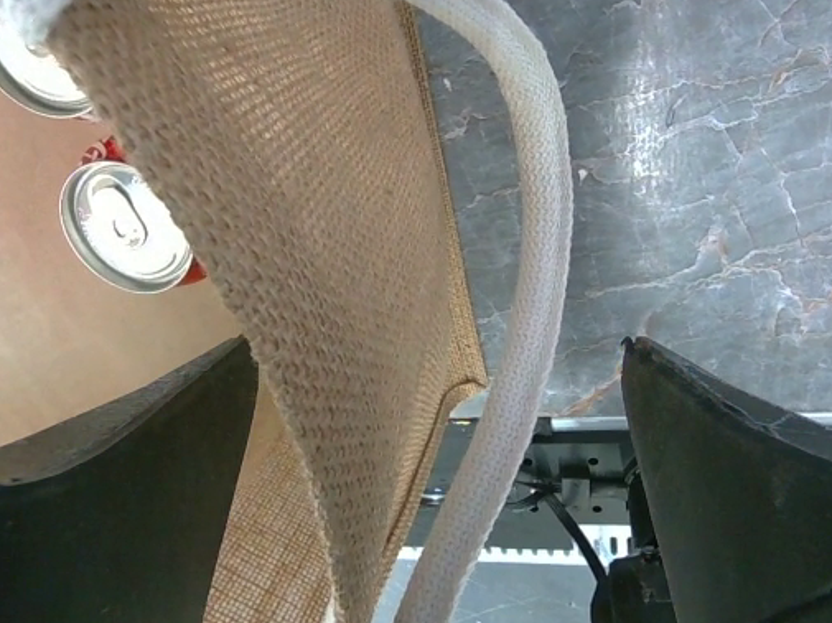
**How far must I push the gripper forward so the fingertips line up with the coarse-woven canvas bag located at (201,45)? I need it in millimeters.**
8 mm

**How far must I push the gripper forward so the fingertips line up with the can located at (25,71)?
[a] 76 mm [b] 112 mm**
b

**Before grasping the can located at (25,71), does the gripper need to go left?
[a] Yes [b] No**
a

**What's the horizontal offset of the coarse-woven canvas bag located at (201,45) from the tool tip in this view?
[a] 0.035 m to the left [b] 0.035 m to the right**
a

